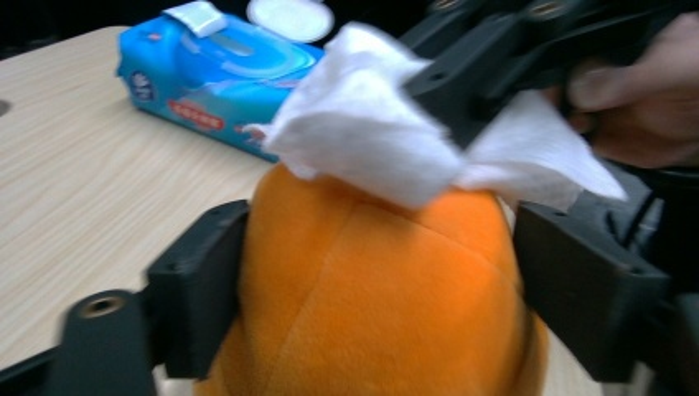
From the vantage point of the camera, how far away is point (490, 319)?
0.072 meters

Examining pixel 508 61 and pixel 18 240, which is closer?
pixel 508 61

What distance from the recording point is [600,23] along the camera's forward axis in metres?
0.101

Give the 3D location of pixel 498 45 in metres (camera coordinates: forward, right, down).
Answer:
(0.094, 0.039, -0.040)

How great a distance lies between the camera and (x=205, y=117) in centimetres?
29.7

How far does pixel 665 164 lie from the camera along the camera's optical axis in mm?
181

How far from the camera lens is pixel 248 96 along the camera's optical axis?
0.270m

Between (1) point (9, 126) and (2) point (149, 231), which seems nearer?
(2) point (149, 231)

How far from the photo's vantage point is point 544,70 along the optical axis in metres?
0.105

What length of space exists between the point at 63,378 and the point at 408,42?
0.121 meters

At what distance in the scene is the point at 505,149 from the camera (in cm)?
9.6

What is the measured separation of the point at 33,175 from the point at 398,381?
1.054ft

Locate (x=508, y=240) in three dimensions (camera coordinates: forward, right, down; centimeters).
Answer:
(8.4, 3.7, 1.0)

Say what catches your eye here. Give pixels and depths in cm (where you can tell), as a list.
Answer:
- orange plush ball [371,329]: 6.6 cm
- round white lid [289,17]: 36.3 cm
- crumpled white wipe [371,131]

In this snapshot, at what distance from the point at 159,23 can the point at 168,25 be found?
0.012 meters

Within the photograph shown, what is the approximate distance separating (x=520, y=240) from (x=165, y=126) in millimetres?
328

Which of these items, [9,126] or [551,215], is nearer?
[551,215]

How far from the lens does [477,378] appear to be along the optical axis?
0.228ft
